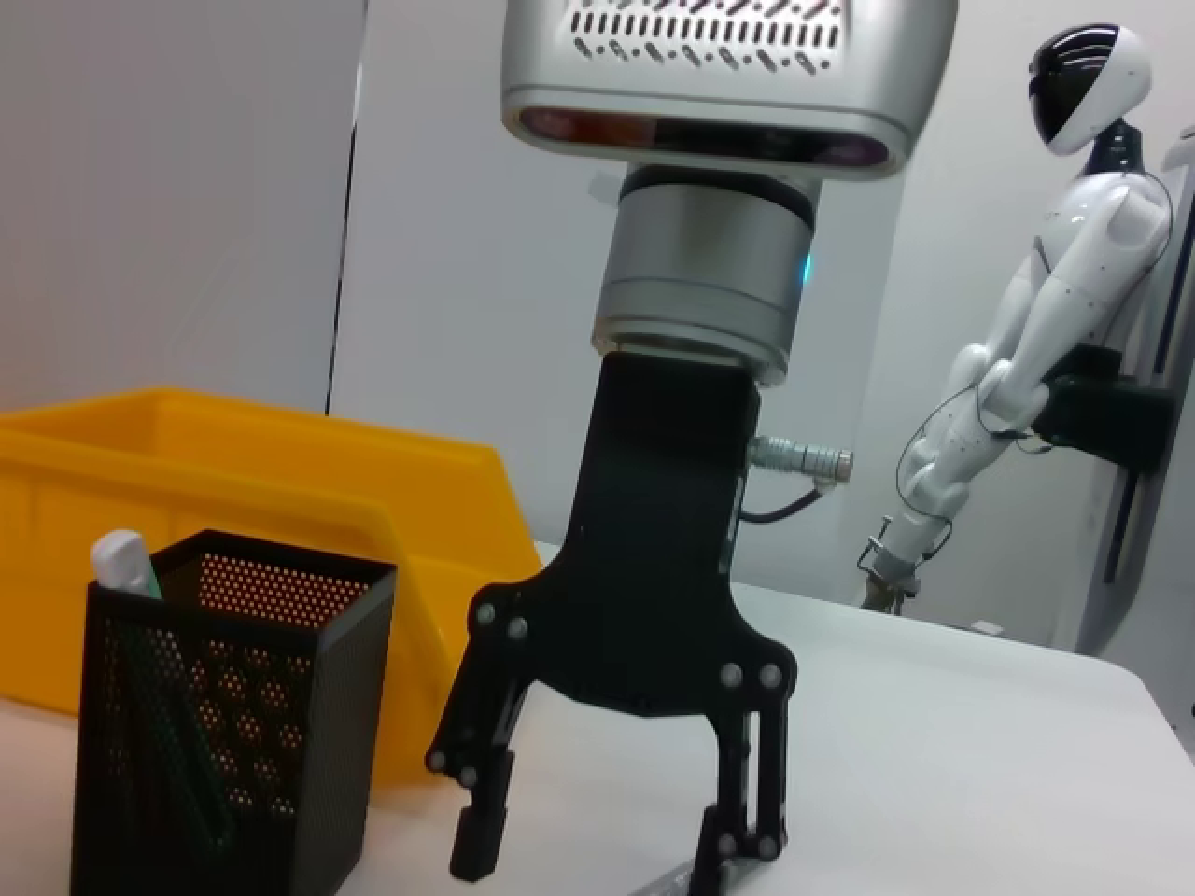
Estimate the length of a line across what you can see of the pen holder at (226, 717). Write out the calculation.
Real span ~ 9.3 cm
Edge pixels: (81, 709), (375, 727)
Span in the image = sqrt((375 - 81)**2 + (727 - 709)**2) = 295 px
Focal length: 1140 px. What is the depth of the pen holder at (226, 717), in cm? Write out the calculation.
Distance = focal length * real span / span in the image = 1140 * 9.3 / 295 = 35.9 cm
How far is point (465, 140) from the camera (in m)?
0.837
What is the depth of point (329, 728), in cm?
34.8
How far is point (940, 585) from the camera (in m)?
2.582
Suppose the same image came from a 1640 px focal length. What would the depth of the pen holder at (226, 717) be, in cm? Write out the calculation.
Distance = focal length * real span / span in the image = 1640 * 9.3 / 295 = 51.7 cm
